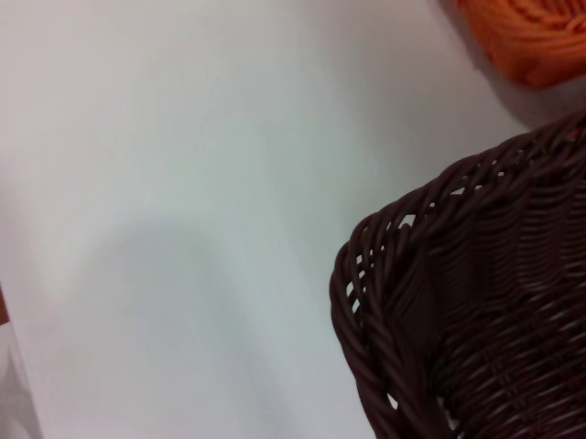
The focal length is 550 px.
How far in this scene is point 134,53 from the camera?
0.32m

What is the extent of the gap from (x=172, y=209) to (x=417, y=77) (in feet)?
0.50

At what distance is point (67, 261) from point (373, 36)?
20.7 cm

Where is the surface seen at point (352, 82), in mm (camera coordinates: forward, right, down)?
(308, 29, -77)

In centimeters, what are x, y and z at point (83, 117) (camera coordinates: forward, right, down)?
(31.4, -12.1, -5.8)

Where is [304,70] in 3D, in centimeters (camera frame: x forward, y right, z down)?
(31.1, 0.3, -8.4)

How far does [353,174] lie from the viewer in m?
0.29

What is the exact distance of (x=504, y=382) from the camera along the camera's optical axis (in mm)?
250

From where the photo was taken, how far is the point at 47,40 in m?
0.33

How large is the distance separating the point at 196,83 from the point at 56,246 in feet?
0.38

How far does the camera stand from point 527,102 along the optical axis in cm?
29.8

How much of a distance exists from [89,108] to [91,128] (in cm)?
1.3

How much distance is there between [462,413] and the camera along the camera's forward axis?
25.0 cm

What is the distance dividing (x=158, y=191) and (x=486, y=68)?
19.0 centimetres

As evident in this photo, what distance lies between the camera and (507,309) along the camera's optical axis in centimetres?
25.9

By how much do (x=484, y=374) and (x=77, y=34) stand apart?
0.950 feet

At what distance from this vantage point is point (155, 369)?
273 mm

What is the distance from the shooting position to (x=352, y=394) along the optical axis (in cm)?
26.2
